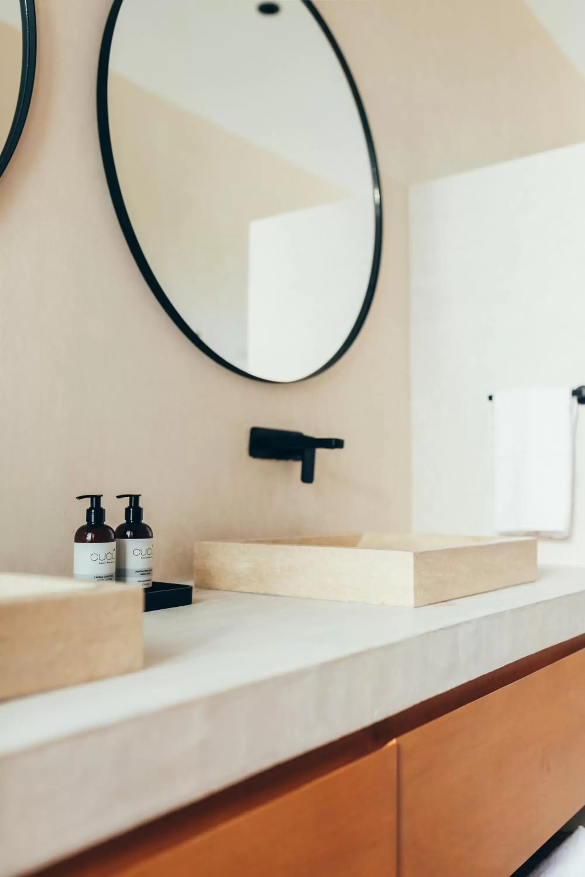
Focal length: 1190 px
<question>Do you know how wide the white hanging towel located at 534,460 is, in feet? Answer in a sentence.</question>
<answer>The span of the white hanging towel located at 534,460 from edge to edge is 0.6 feet.</answer>
<question>Before I go further, how long is the amber pump bottle located at 133,545, in feet? Answer in a sentence.</question>
<answer>Based on the photo, the length of the amber pump bottle located at 133,545 is estimated at 0.5 feet.</answer>
<question>Is the amber pump bottle located at 133,545's width under 0.31 feet? (yes/no)</question>
<answer>yes</answer>
<question>Give an estimate of the overall length of the white hanging towel located at 534,460. (in feet) Answer in a sentence.</question>
<answer>The longest visible dimension of the white hanging towel located at 534,460 is 1.2 feet.</answer>
<question>hey which is further back, the amber pump bottle located at 133,545 or the white hanging towel located at 534,460
Answer in a sentence.</question>
<answer>Ranking the amber pump bottle located at 133,545 and the white hanging towel located at 534,460 by depth, the farther comes out as the white hanging towel.</answer>
